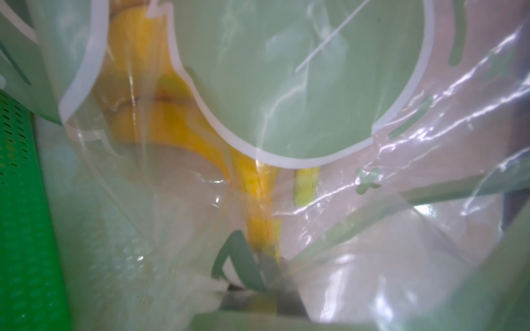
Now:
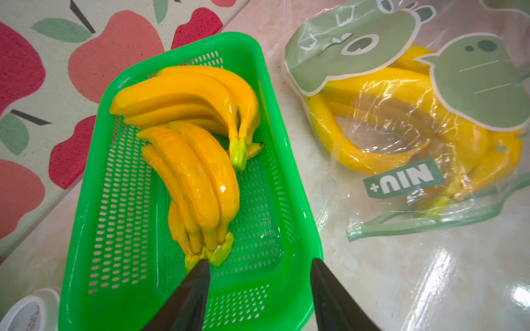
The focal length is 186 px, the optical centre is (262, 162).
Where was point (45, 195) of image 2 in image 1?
out of view
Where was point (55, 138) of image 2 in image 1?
out of view
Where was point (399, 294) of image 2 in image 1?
out of view
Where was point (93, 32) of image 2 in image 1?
out of view
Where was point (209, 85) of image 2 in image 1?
out of view
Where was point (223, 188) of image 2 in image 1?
out of view
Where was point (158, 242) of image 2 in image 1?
out of view
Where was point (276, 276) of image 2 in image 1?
out of view
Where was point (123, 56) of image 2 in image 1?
out of view
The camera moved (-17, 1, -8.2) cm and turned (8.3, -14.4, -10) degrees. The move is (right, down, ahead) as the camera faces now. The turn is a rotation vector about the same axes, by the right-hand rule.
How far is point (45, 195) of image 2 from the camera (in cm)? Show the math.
Match in image 1: out of view, so can't triangulate
Depth by eye ≈ 36.7 cm
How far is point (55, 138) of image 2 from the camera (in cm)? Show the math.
Match in image 1: out of view, so can't triangulate
Depth by eye ≈ 34.1 cm
